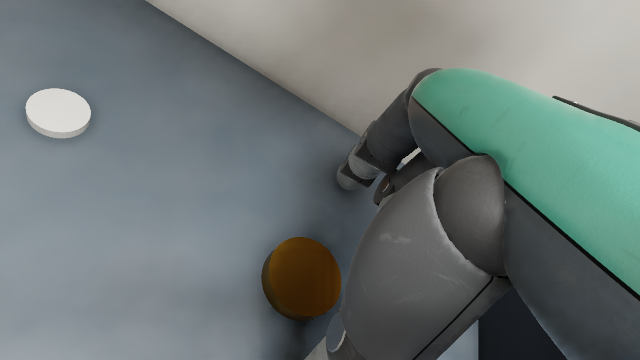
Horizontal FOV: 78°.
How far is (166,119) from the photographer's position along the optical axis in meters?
0.224

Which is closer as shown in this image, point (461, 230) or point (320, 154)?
point (461, 230)

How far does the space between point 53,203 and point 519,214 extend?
7.20 inches

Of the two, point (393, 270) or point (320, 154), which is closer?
point (393, 270)

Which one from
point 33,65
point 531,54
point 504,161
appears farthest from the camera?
point 531,54

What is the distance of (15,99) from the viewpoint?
189 mm

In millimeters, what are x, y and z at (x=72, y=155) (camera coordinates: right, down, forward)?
(-117, -12, 189)

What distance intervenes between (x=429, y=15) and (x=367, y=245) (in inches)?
6.53

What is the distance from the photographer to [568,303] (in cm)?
7.0

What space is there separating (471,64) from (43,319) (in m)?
0.246

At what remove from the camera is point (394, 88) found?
26.3 cm

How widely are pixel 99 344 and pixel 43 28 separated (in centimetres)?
16.9

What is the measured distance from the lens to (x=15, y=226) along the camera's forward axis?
16.3cm

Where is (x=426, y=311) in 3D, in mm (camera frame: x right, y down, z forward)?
(26, 33, 99)

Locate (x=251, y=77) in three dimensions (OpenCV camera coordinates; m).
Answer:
(-0.047, -0.070, 0.274)

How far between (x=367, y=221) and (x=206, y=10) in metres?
0.172

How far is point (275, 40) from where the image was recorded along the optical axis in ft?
0.853

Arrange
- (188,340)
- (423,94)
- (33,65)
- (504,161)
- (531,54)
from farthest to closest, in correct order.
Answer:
1. (531,54)
2. (33,65)
3. (188,340)
4. (423,94)
5. (504,161)

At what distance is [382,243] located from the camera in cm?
10.4

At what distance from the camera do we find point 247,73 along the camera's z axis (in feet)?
0.899

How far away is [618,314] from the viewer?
62 mm

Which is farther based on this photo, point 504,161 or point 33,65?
point 33,65

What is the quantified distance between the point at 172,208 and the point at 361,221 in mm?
116
